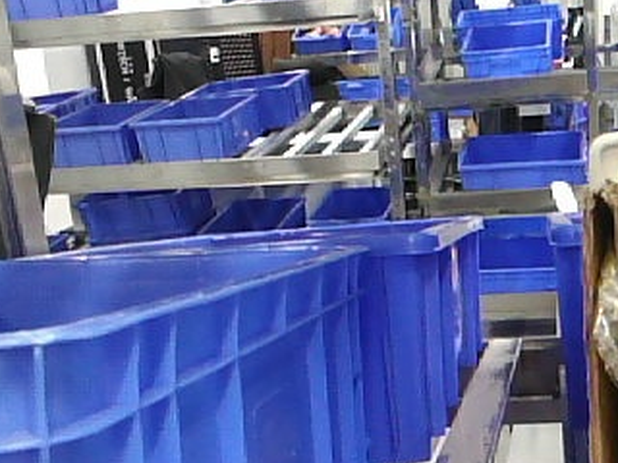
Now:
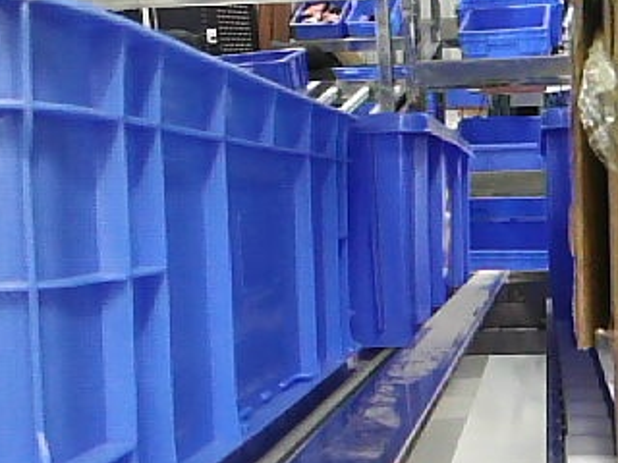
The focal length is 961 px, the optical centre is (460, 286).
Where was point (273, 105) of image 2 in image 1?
[284, 290]
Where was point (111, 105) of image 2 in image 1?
[126, 399]
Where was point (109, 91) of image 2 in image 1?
[123, 387]
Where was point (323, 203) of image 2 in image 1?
[336, 349]
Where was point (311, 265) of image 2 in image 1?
[327, 420]
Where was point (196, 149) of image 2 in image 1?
[210, 383]
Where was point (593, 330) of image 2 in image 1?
out of view
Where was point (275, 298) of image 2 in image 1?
out of view
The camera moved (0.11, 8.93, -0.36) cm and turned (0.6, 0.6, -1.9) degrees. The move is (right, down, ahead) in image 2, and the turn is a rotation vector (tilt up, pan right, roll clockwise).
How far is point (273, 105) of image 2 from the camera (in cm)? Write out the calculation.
Same point in image 1: (284, 290)
Lens distortion: small
Corrected for the turn = (284, 290) rotated by (-0.6, -0.6, 1.9) degrees = (273, 294)
Parallax in y = 294 − 105 = 189 px
Pixels from centre = 294 − 286 = 8 px
Depth = (focal length × move down − pixels from centre × move ahead) / parallax = (961 × 8.93 − 8 × (-0.36)) / 189 = (8581.73 − (-2.88)) / 189 = 8584.61 / 189 = 45.4 cm
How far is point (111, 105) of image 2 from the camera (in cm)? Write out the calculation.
Same point in image 1: (126, 399)
Lens distortion: small
Corrected for the turn = (126, 399) rotated by (-0.6, -0.6, 1.9) degrees = (111, 398)
Parallax in y = 398 − 105 = 293 px
Pixels from centre = 398 − 286 = 112 px
Depth = (focal length × move down − pixels from centre × move ahead) / parallax = (961 × 8.93 − 112 × (-0.36)) / 293 = (8581.73 − (-40.32)) / 293 = 8622.05 / 293 = 29.4 cm
